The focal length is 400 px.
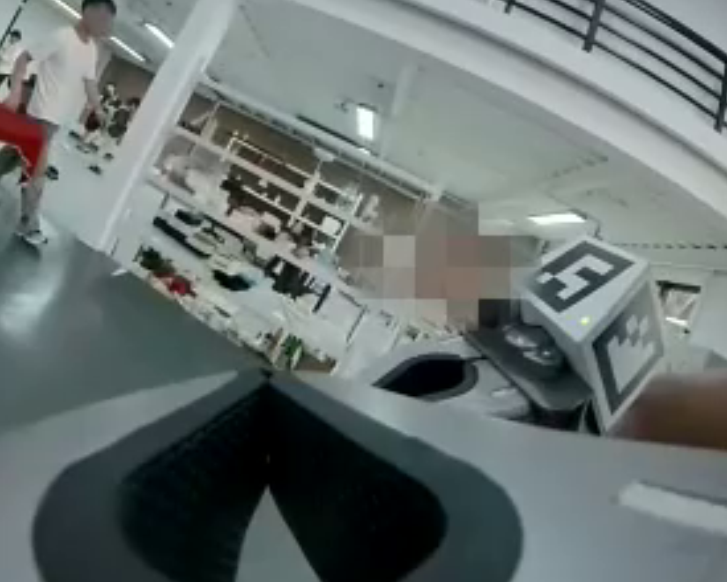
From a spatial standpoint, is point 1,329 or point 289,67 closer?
point 1,329

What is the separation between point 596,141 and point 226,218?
8.650 feet

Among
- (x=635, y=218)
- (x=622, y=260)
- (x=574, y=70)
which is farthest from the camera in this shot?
(x=635, y=218)

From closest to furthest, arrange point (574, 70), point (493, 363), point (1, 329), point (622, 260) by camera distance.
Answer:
1. point (622, 260)
2. point (493, 363)
3. point (1, 329)
4. point (574, 70)

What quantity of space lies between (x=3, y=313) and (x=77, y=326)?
39.2 centimetres

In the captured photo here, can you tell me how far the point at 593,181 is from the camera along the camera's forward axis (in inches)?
140.89

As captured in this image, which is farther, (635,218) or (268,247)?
(635,218)

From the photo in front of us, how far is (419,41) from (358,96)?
2.460m

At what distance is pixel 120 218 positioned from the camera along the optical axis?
2622 mm

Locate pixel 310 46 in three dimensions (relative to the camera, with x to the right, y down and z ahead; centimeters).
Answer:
(-48.1, -260.6, 374.5)

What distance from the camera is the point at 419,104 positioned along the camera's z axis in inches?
158.12

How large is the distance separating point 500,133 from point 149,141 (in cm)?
338.9

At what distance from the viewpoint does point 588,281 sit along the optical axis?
224mm

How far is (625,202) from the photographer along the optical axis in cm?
418.8

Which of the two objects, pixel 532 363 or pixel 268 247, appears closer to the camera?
pixel 532 363

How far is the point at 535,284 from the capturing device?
251 mm

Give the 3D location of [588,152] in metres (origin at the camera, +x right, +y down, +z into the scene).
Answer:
(2.127, -1.163, 3.476)

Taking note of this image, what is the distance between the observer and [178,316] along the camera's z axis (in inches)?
104.13

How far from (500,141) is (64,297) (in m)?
4.227

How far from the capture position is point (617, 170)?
126.11 inches

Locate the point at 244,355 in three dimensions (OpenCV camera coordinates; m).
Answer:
(-0.794, 0.465, 2.717)

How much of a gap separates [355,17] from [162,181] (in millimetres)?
1859

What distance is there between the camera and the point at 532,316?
9.56 inches
